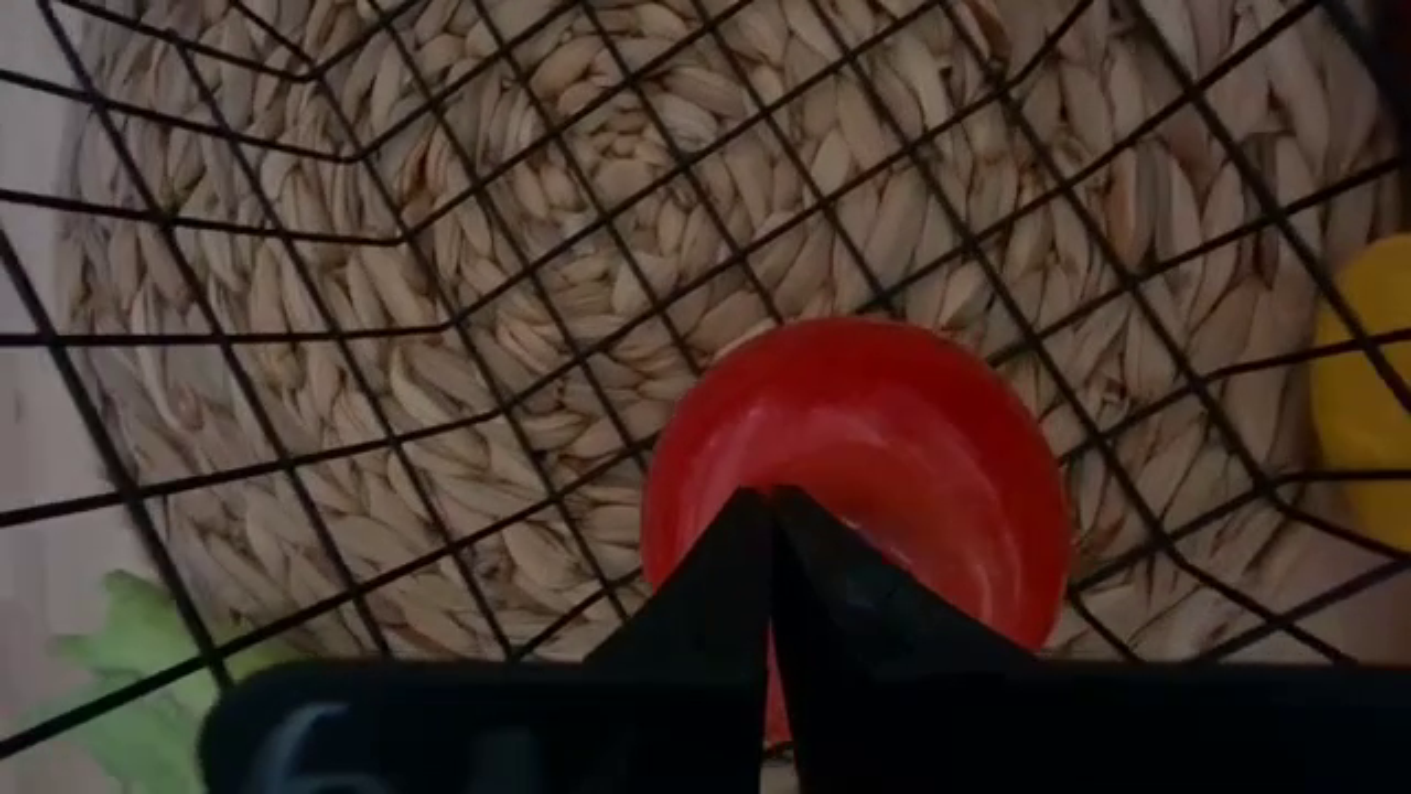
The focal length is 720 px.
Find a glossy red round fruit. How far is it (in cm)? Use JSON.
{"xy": [860, 497], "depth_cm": 10.9}
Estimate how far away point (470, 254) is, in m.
0.20
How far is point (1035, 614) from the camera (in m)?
0.11
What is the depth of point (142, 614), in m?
0.17
